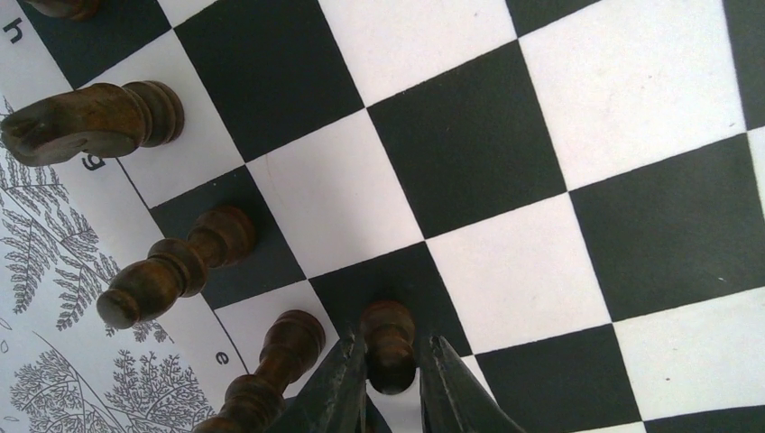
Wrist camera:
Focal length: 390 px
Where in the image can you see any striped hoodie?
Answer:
I don't see the striped hoodie anywhere in the frame.
Point to the board, then give the depth in mm.
Answer:
(559, 72), 85mm
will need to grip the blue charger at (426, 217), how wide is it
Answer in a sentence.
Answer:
This image doesn't seem to have a blue charger in it.
Where in the image do you see a dark brown pawn, and how far from the camera (in mm)?
Answer:
(387, 327), 100mm
